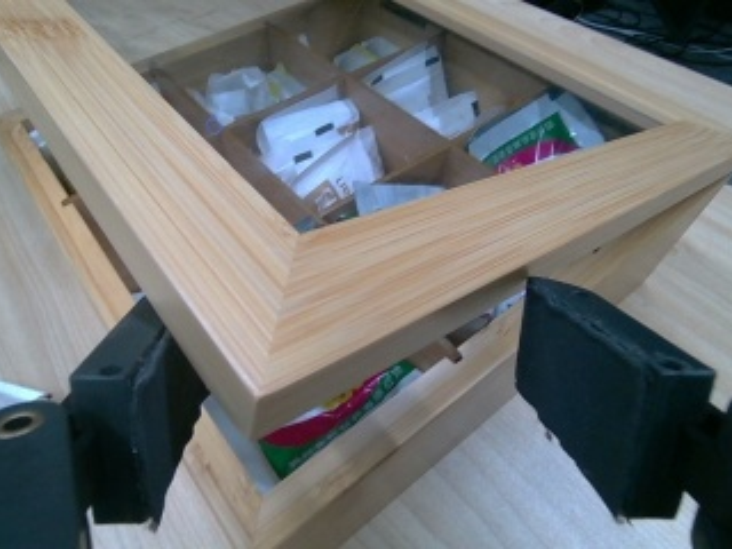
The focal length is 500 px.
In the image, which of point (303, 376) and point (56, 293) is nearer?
point (303, 376)

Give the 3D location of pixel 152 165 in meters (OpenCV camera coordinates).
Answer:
(-0.043, -0.022, 0.096)

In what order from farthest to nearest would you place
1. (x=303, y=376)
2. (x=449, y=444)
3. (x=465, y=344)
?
1. (x=449, y=444)
2. (x=465, y=344)
3. (x=303, y=376)

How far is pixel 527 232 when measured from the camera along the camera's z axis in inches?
4.47

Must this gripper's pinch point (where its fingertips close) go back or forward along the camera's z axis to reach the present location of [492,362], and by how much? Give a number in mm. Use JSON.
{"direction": "forward", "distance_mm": 39}

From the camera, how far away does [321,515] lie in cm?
12.8

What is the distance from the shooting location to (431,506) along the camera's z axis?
7.65 inches

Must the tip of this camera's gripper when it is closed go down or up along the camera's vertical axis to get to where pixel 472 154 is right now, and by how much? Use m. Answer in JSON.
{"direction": "up", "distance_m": 0.056}

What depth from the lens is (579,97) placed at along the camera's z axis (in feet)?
0.782

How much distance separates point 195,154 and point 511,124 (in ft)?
0.533

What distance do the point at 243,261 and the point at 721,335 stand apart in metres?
0.254

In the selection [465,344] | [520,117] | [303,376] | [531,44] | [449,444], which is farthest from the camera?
[531,44]

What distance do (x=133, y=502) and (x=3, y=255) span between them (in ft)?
0.864

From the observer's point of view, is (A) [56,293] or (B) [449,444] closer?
(B) [449,444]

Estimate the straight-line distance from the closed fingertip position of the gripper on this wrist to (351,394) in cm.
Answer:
6.1

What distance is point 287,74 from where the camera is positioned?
0.904 feet

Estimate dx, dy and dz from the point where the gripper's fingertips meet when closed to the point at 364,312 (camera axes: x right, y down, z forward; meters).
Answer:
(0.002, 0.000, -0.031)

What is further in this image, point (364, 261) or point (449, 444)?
point (449, 444)

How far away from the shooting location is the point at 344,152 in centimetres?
22.9

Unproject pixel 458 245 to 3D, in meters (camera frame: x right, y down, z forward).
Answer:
(0.018, -0.006, 0.101)

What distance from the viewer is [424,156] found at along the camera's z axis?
20.5 cm

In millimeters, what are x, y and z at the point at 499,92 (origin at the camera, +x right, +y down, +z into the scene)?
(68, -94, 263)

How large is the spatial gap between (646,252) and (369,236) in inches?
6.31

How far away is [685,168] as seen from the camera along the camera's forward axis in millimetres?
180

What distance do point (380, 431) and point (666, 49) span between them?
1999 mm

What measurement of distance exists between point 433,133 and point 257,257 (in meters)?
0.150

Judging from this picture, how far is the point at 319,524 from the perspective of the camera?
0.132 meters
